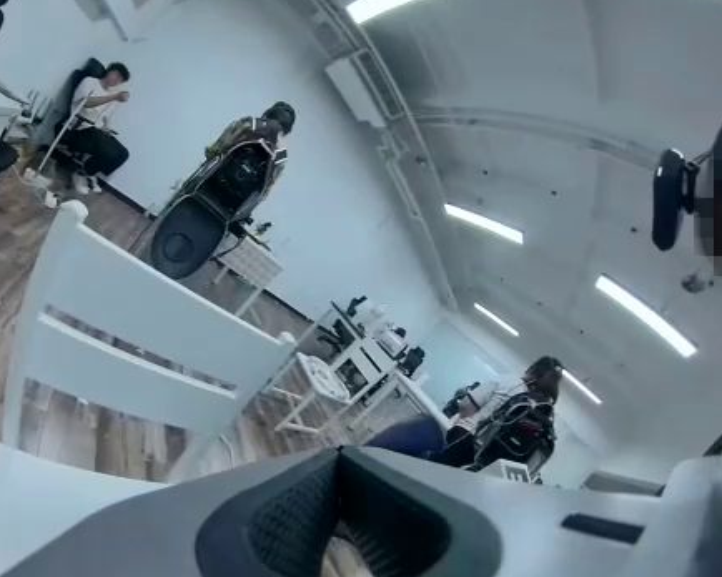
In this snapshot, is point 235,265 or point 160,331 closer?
point 160,331

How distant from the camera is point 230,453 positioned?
0.970m

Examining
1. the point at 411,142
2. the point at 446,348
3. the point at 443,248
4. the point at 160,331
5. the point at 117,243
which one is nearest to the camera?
the point at 160,331

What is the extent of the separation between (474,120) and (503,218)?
1780 mm

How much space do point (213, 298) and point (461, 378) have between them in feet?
17.370

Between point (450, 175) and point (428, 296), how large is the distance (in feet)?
9.819

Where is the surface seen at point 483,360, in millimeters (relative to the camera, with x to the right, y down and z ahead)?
(2863, 1579, 5429)

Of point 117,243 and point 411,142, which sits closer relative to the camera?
point 117,243

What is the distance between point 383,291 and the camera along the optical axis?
513.5 cm

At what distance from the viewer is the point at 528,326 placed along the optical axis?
5391 millimetres

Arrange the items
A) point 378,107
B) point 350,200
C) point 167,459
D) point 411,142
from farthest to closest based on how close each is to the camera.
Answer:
point 350,200 → point 411,142 → point 378,107 → point 167,459

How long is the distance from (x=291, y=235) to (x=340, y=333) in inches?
68.22

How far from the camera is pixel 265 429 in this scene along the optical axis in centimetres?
131.3

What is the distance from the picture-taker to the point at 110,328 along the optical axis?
8.31 inches

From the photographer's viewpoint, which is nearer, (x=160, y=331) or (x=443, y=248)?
(x=160, y=331)

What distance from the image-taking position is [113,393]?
22.8 centimetres

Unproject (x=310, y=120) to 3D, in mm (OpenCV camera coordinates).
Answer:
(-602, -2180, 2987)

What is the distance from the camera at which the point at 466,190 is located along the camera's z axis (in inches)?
156.87

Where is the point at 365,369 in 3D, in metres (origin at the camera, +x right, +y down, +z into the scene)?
(0.035, 0.583, 1.742)

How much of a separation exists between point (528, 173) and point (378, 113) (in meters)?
1.931

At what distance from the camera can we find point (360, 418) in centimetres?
225.6

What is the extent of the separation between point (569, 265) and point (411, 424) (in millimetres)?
4405

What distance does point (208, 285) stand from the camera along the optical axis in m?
2.373
